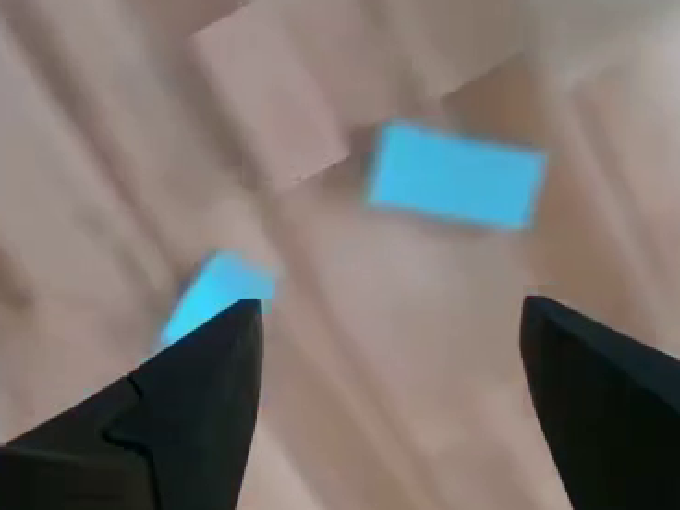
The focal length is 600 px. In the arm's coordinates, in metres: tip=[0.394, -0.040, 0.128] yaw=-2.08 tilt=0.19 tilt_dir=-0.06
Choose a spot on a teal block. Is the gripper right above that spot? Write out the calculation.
Teal block: pixel (451, 178)
Spot straight below the gripper: (397, 207)
Error right in the picture ≈ 0.020 m
Error up in the picture ≈ 0.011 m
Picture right, in the arm's axes = (cos(yaw), sin(yaw)) = (cos(-2.08), sin(-2.08)) = (-0.487, -0.873)
Picture up, in the arm's axes = (-sin(yaw), cos(yaw)) = (0.873, -0.487)
Move = error right × picture right + error up × picture up = 0.020 × (-0.487, -0.873) + 0.011 × (0.873, -0.487) = (0.000, -0.023) m
New position = tip + move = (0.394, -0.040) + (0.000, -0.023) = (0.394, -0.063) m
Distance to move = √(0.000² + (-0.023)²) = 0.023 m
Lined up (within 0.02 m)? 0.023 ≥ 0.02, so no
